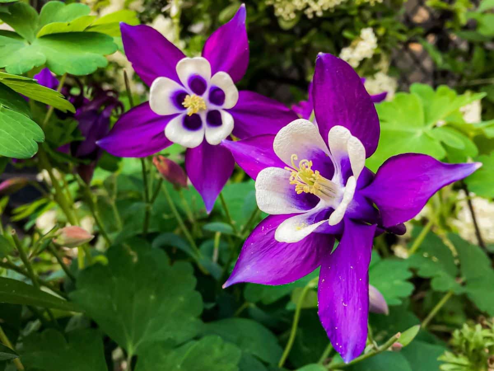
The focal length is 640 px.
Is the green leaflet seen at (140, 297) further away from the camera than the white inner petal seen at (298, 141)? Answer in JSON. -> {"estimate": true}
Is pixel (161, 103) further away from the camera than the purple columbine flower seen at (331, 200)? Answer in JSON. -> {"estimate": true}
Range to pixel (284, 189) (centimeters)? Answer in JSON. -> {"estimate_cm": 14.3}
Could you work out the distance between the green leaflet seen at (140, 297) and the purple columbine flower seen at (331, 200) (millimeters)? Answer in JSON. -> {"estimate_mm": 73}
